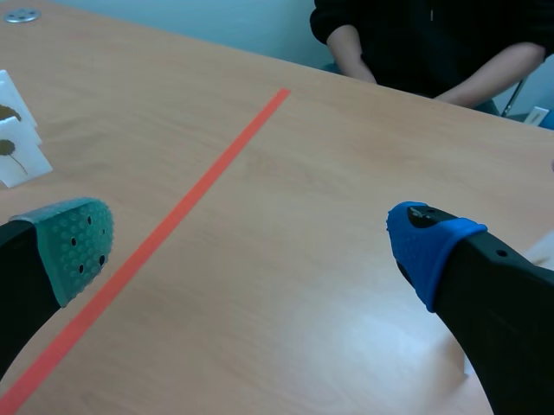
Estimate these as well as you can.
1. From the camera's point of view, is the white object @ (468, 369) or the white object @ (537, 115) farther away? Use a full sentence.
Between the white object @ (537, 115) and the white object @ (468, 369), the greater distance from the camera belongs to the white object @ (537, 115).
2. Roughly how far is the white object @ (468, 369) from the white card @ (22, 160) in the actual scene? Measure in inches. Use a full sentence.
Between the white object @ (468, 369) and the white card @ (22, 160), the distance is 22.3 in.
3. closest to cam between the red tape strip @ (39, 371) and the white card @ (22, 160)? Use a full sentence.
Of the white card @ (22, 160) and the red tape strip @ (39, 371), the one nearer the lens is the red tape strip.
